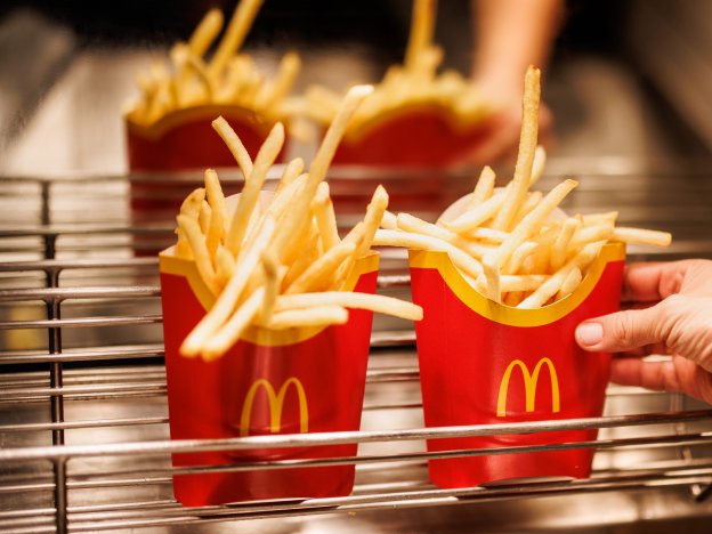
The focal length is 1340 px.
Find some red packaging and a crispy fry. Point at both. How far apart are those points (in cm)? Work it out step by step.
Red packaging: pixel (263, 394), depth ~ 63.7 cm
Crispy fry: pixel (524, 151), depth ~ 67.8 cm
Offset in the image plane ~ 17.3 cm
Depth offset = 67.8 - 63.7 = 4.1 cm
Total distance = sqrt(offset in the image plane**2 + depth offset**2) = sqrt(17.3**2 + 4.1**2) = 17.8 cm
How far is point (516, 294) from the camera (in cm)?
68.7
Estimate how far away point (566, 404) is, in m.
0.691
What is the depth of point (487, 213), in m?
0.690
